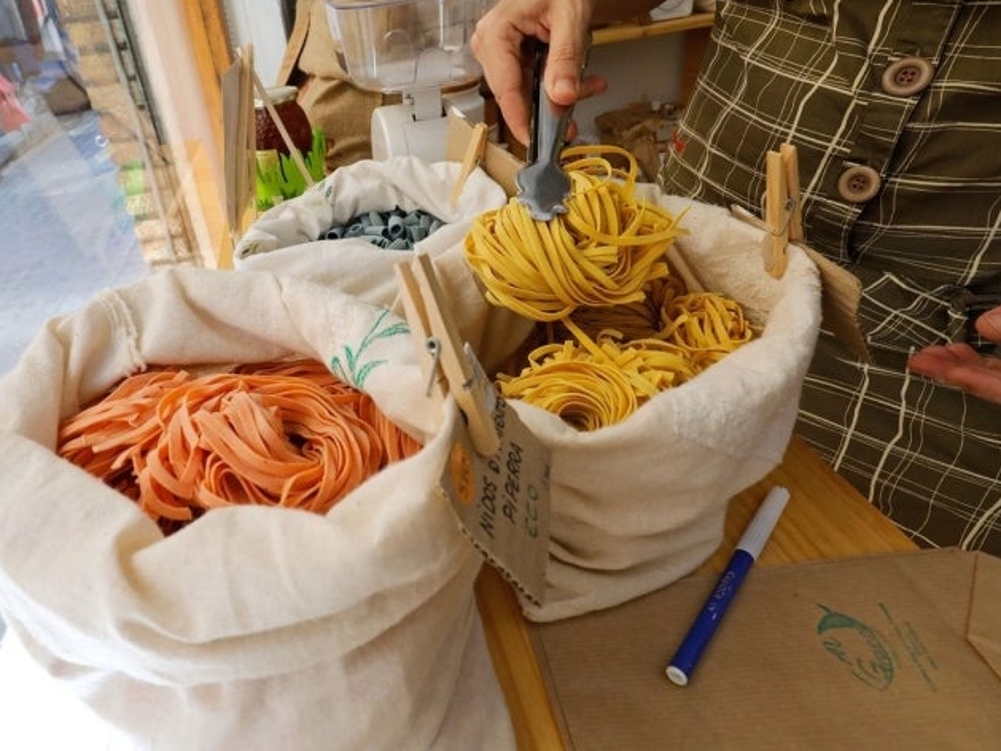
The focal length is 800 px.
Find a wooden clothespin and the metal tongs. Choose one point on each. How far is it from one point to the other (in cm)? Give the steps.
Wooden clothespin: at (447, 350), depth ≈ 31.7 cm
Metal tongs: at (545, 150), depth ≈ 56.0 cm
Offset in the image plane ≈ 14.3 cm
Depth offset = 56.0 - 31.7 = 24.3 cm
Straight-line distance = √(offset in the image plane² + depth offset²) = √(14.3² + 24.3²) = 28.2 cm
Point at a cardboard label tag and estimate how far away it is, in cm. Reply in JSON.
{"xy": [503, 498], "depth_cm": 33.6}
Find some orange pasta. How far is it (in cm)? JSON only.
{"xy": [233, 439], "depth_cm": 38.8}
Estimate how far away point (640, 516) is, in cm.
40.7
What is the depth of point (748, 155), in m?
0.699
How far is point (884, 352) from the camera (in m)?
0.658
